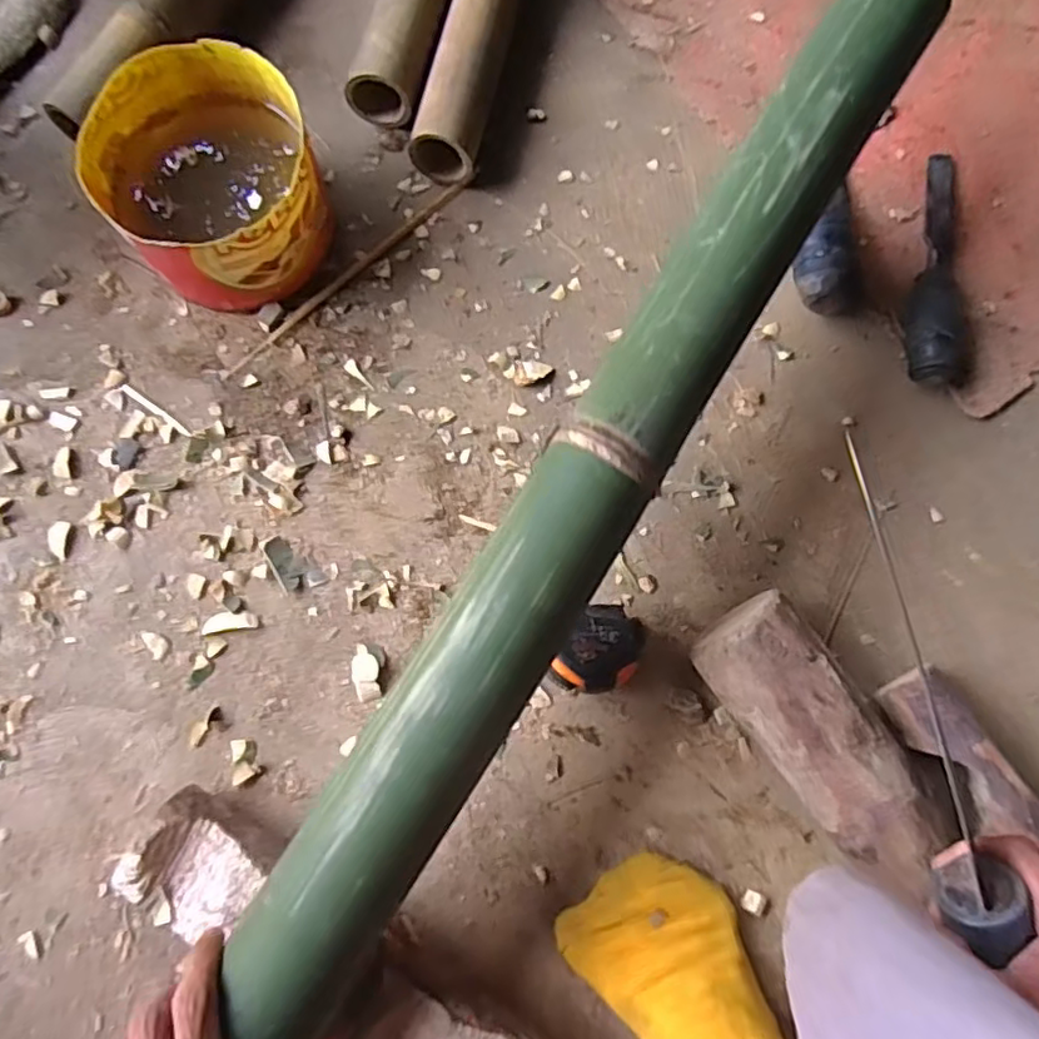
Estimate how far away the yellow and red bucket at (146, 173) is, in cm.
54.1
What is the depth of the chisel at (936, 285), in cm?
56.7
